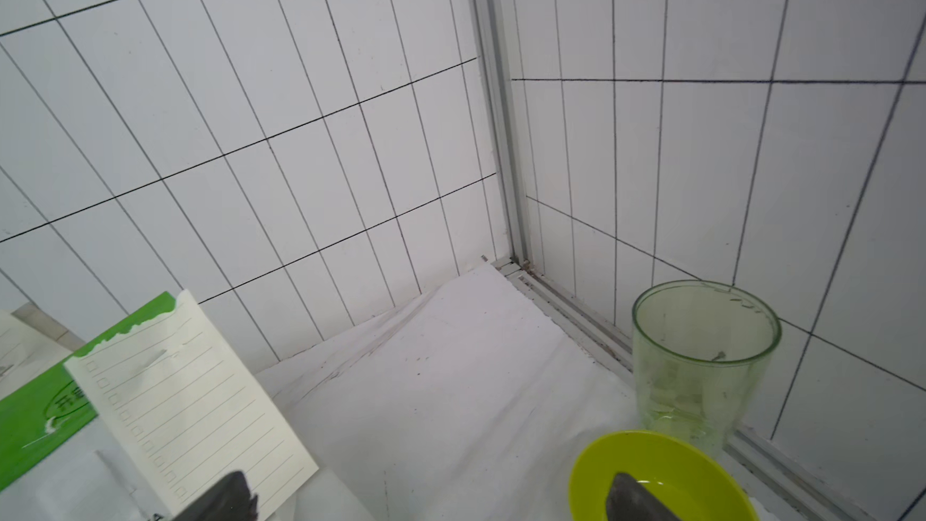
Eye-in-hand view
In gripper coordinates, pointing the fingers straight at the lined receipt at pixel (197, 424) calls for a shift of 13.9 centimetres left and 7.4 centimetres down.
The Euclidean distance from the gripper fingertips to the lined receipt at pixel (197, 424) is 18.3 centimetres.
